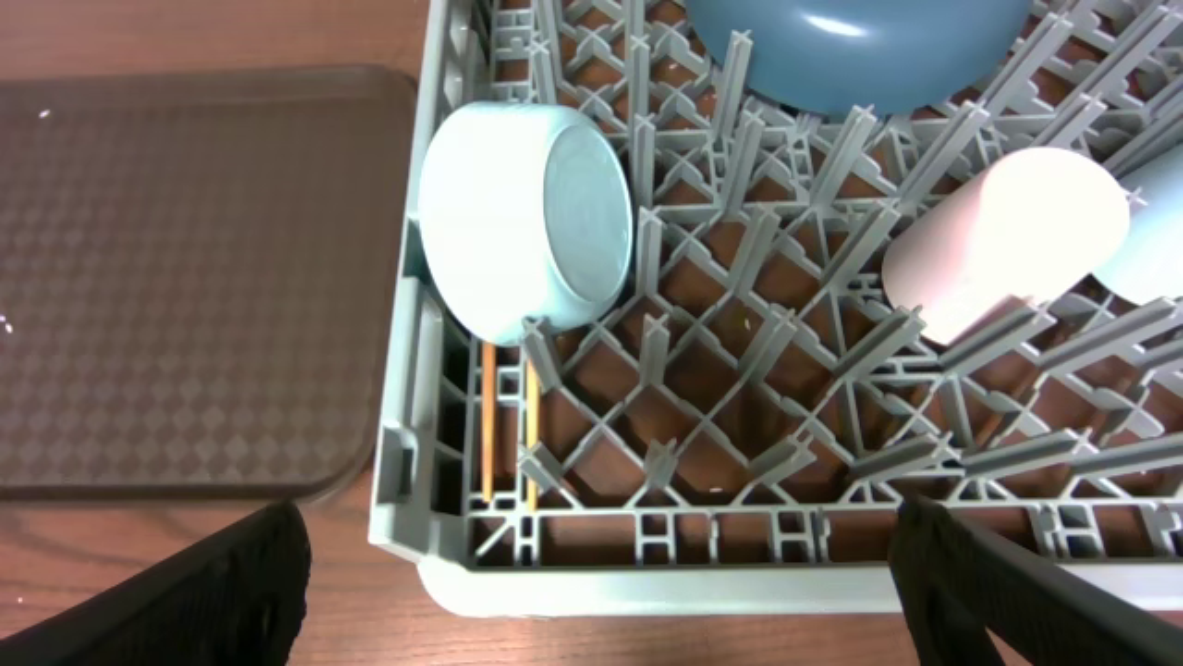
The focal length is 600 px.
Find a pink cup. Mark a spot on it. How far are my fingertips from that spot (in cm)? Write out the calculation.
Where the fingertips would meet: pixel (584, 550), depth: about 9.5 cm
Pink cup: pixel (1028, 228), depth: about 24.5 cm
Ahead = object depth - fingertip depth = 24.5 - 9.5 = 15.0 cm
Right of the fingertips: about 18.2 cm
Down from the fingertips: about -7.7 cm
Distance = sqrt(ahead^2 + right^2 + down^2) = sqrt(15.0^2 + 18.2^2 + (-7.7)^2) = 24.8 cm
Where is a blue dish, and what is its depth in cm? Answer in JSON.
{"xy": [890, 54], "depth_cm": 30.3}
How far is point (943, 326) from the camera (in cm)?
29.8
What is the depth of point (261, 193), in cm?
40.0
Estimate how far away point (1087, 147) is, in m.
0.370
